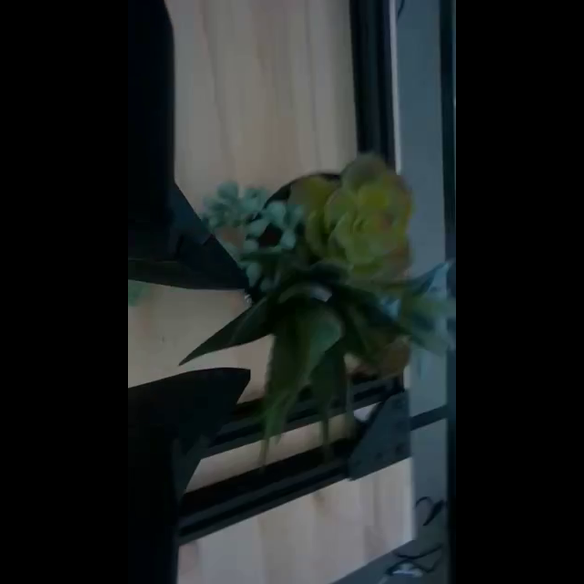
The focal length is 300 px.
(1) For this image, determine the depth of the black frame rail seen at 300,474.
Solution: ~22 centimetres
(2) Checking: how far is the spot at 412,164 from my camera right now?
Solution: ~122 centimetres
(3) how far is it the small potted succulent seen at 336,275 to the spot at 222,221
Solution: ~9 centimetres
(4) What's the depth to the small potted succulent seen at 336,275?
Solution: ~14 centimetres
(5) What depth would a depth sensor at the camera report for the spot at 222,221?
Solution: ~19 centimetres
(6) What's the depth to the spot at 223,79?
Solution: ~19 centimetres
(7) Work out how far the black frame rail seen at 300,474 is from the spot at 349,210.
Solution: ~19 centimetres
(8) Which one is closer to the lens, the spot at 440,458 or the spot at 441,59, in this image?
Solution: The spot at 441,59
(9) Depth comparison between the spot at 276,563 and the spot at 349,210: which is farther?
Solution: The spot at 276,563
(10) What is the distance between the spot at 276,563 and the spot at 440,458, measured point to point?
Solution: ~160 centimetres
